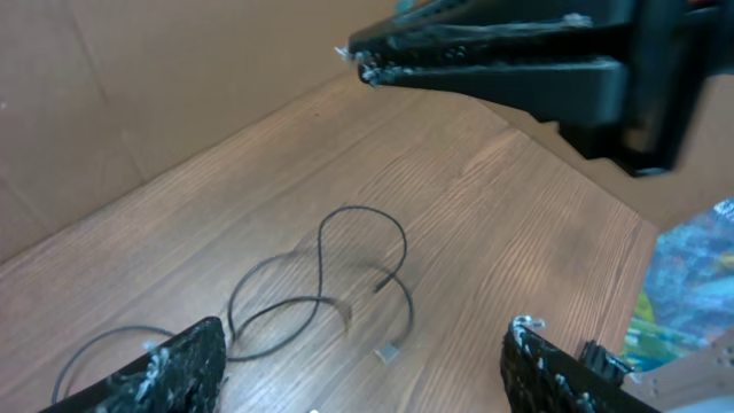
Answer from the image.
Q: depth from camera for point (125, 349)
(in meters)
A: 0.493 m.
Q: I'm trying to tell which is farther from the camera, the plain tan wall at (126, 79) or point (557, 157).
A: Point (557, 157).
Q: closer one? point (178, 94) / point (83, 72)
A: Point (83, 72).
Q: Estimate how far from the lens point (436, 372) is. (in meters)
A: 0.570 m.
